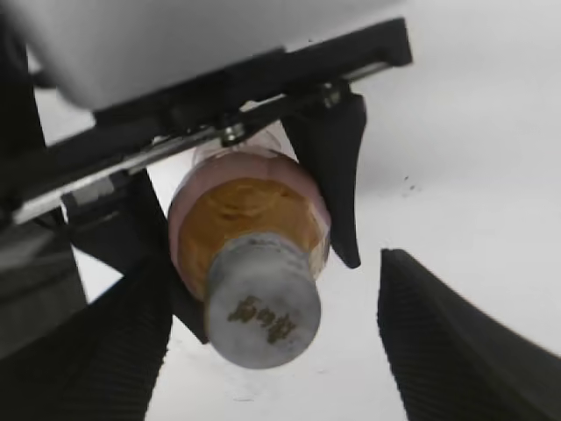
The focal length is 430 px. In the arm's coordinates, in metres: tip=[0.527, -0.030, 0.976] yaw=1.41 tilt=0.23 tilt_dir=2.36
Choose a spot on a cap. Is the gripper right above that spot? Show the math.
Cap: at (263, 303)
Where the gripper would land: (278, 284)
Error right in the picture ≈ -0.008 m
Error up in the picture ≈ 0.010 m, ignoring height (the point only appears below the landing spot because of the viewpoint)
Picture right, in the arm's axes = (cos(yaw), sin(yaw)) = (cos(1.41), sin(1.41)) = (0.160, 0.987)
Picture up, in the arm's axes = (-sin(yaw), cos(yaw)) = (-0.987, 0.160)
Move = error right · picture right + error up · picture up = -0.008 · (0.160, 0.987) + 0.010 · (-0.987, 0.160) = (-0.011, -0.006) m
Target = tip + move = (0.527, -0.030) + (-0.011, -0.006) = (0.516, -0.036) m
Length of the move = √((-0.011)² + (-0.006)²) = 0.013 m
Lined up (within 0.02 m)? 0.013 < 0.02, so yes
